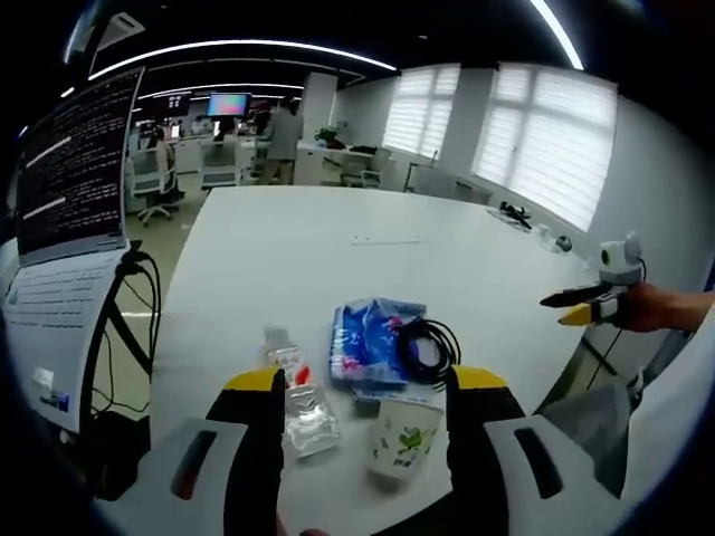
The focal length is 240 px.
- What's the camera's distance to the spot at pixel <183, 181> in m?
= 3.33
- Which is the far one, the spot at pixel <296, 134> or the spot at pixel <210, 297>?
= spot at pixel <296, 134>
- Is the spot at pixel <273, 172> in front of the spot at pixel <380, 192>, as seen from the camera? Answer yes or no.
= no
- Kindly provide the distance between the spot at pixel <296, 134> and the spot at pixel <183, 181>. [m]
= 2.80
